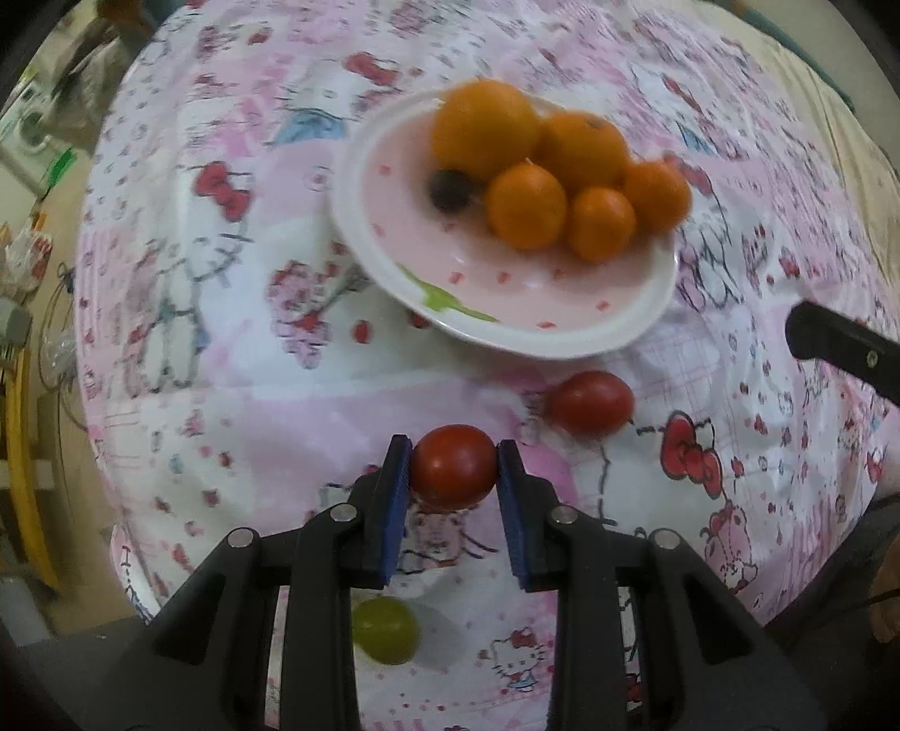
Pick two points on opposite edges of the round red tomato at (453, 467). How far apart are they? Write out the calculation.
Actual size ≈ 2.9 cm
Edges: (453, 424), (453, 510)
Apparent size = 510 - 424 = 86 px
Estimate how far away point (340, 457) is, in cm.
13.8
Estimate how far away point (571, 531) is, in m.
0.072
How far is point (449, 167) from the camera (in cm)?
16.9
